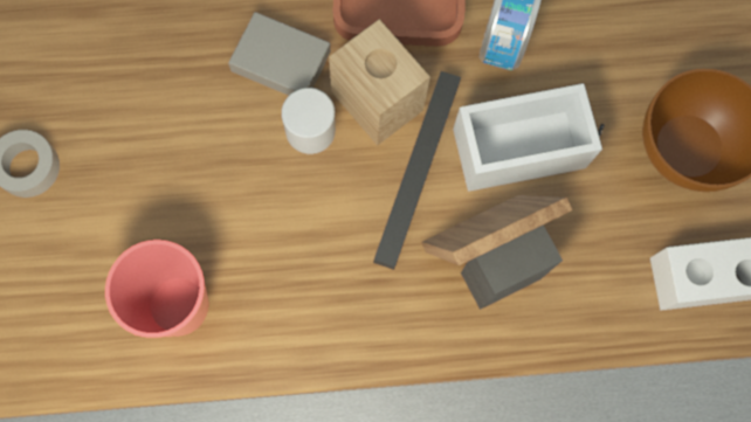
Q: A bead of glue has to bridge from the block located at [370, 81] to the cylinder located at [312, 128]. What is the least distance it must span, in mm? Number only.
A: 15
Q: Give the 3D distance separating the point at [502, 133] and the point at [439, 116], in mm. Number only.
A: 58
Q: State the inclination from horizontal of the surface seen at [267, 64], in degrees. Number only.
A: 0
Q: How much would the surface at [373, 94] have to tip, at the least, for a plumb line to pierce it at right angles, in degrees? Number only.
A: 1
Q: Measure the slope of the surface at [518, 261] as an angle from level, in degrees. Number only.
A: 0
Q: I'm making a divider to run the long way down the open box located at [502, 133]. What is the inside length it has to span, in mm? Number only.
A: 93
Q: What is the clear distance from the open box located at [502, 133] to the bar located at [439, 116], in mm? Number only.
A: 8
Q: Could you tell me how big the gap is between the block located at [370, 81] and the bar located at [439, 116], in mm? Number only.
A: 4
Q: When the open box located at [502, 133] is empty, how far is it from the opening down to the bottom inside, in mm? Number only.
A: 45
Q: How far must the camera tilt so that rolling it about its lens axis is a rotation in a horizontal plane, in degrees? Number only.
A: 15
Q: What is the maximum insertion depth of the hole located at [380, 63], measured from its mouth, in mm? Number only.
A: 9
